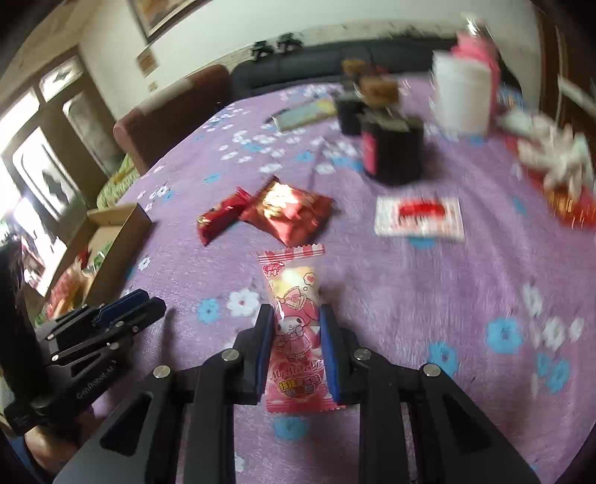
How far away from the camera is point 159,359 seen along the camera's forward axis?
147 mm

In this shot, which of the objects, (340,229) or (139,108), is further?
(139,108)

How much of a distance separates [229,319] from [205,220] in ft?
0.344

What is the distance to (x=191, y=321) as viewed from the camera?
162 millimetres

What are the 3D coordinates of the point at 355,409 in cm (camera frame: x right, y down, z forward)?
(3.2, 8.7, 10.0)

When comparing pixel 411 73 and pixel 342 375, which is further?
pixel 411 73

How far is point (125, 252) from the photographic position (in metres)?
0.230

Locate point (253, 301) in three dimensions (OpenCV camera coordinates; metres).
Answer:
(-0.031, 0.037, 0.160)

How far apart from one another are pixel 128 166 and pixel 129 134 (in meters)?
1.363

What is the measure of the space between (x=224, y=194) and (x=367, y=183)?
0.160 meters

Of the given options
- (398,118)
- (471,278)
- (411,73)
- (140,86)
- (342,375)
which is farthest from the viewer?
(140,86)

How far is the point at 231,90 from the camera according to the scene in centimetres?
127.2

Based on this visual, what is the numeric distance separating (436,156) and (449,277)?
0.135 m

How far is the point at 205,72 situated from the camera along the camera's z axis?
47.11 inches

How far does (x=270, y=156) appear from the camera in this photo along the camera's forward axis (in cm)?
28.0

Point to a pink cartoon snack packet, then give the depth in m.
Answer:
(294,290), 0.117 m

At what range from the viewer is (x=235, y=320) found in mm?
154

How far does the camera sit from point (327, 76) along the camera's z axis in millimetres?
1017
